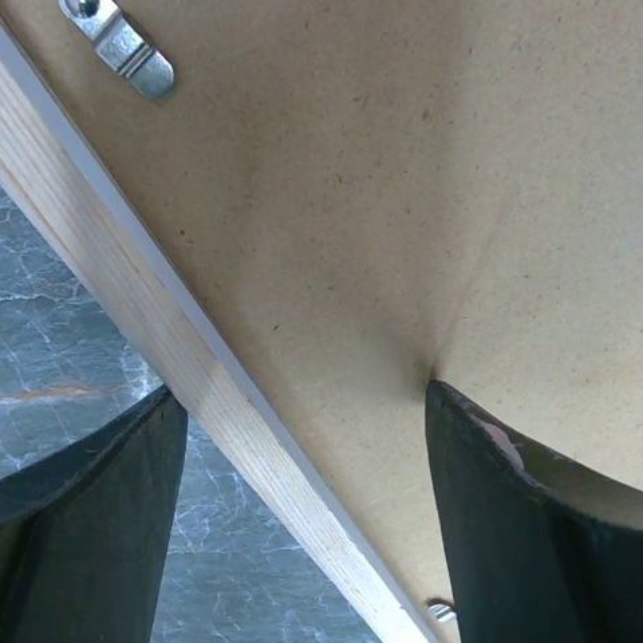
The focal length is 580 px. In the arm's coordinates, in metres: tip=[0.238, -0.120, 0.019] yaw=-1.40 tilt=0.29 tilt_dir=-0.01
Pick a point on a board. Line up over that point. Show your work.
Board: at (539, 201)
Going straight down, the gripper lands at: (303, 389)
Error right in the image ~ 0.050 m
Error up in the image ~ 0.051 m
Image right, in the arm's axes = (cos(yaw), sin(yaw)) = (cos(-1.40), sin(-1.40)) = (0.170, -0.985)
Image up, in the arm's axes = (-sin(yaw), cos(yaw)) = (0.985, 0.170)
Move = error right * image right + error up * image up = 0.050 * (0.170, -0.985) + 0.051 * (0.985, 0.170) = (0.059, -0.041) m
New position = tip + move = (0.238, -0.120) + (0.059, -0.041) = (0.297, -0.161) m
Length of the move = sqrt(0.059**2 + (-0.041)**2) = 0.072 m
Lined up to begin with (within 0.02 m)? 0.072 >= 0.02, so no
